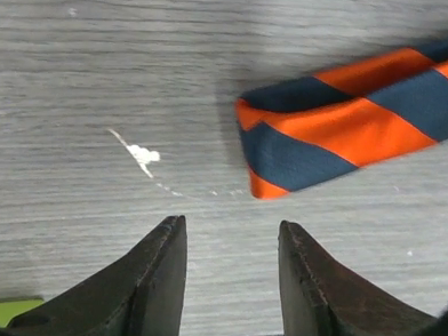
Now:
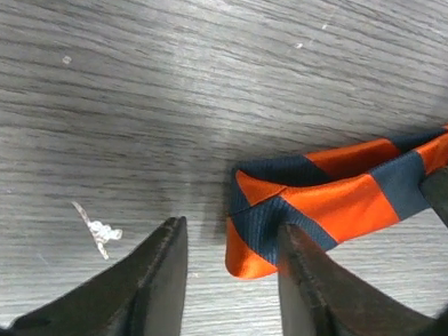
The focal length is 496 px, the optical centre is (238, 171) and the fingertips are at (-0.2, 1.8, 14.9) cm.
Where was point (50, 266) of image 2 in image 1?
[106, 185]
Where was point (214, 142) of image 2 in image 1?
[220, 64]
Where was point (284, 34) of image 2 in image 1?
out of view
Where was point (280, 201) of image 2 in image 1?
[279, 134]
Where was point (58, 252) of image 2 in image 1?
[109, 172]
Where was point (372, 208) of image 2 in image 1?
[390, 131]
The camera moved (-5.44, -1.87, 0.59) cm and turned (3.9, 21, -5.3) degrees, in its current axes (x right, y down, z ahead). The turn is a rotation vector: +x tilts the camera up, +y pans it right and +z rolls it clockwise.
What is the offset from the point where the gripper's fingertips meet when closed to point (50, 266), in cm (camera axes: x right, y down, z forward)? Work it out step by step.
In image 1: (106, 185)
Lens distortion: small
Without the rotation = (106, 185) rotated by (-3.9, -21, 5.3) degrees = (-125, 201)
Parallax in x = -125 - 50 = -175 px
Pixels from centre = -125 - 238 = -363 px
Depth = (focal length * move right - pixels from centre * move ahead) / parallax = (496 * (-5.44) - (-363) * 0.59) / (-175) = (-2698.24 - (-214.17)) / (-175) = -2484.07 / (-175) = 14.2 cm
Right of the camera = (x - centre x) * depth / focal length = (50 - 238) * 14.2 / 496 = -5.4 cm
Down from the camera = (y - centre y) * depth / focal length = (266 - 171) * 14.2 / 496 = 2.7 cm
Offset = (right, down, depth) - fingertips = (-5.4, 2.7, 14.2) - (-0.2, 1.8, 14.9) = (-5.2, 0.9, -0.7) cm
Is that point where the fingertips would close? no
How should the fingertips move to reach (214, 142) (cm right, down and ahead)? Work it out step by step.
In image 1: (220, 64)
Lens distortion: small
Without the rotation = (220, 64) rotated by (-3.9, -21, 5.3) degrees = (38, 82)
Parallax in x = 38 - 214 = -176 px
Pixels from centre = 38 - 238 = -200 px
Depth = (focal length * move right - pixels from centre * move ahead) / parallax = (496 * (-5.44) - (-200) * 0.59) / (-176) = (-2698.24 - (-118)) / (-176) = -2580.24 / (-176) = 14.7 cm
Right of the camera = (x - centre x) * depth / focal length = (214 - 238) * 14.7 / 496 = -0.7 cm
Down from the camera = (y - centre y) * depth / focal length = (142 - 171) * 14.7 / 496 = -0.9 cm
Offset = (right, down, depth) - fingertips = (-0.7, -0.9, 14.7) - (-0.2, 1.8, 14.9) = (-0.5, -2.7, -0.2) cm
Is that point where the fingertips would close? no
